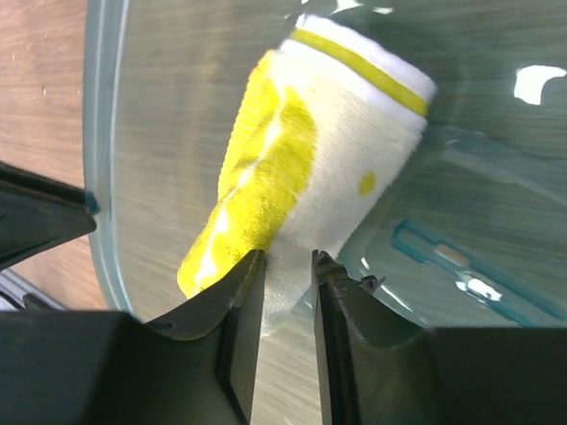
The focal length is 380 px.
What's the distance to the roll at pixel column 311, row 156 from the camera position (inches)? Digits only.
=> 5.4
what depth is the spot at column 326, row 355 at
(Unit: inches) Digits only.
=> 3.7
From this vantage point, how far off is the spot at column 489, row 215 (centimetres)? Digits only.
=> 15.1
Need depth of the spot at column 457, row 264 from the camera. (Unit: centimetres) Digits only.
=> 16.5
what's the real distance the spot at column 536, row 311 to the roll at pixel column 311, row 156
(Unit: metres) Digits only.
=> 0.113
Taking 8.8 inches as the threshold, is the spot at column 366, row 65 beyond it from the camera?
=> No.
